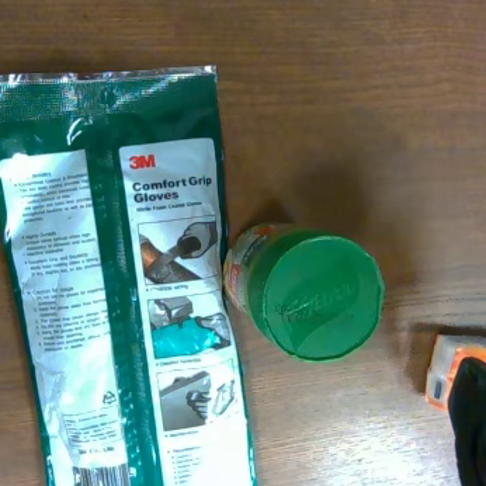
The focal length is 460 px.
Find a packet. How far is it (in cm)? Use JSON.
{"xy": [104, 139], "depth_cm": 27.2}
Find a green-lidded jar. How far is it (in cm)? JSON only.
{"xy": [304, 281], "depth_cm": 22.5}
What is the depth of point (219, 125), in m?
0.292
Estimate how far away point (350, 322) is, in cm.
23.2
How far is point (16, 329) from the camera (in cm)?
28.5
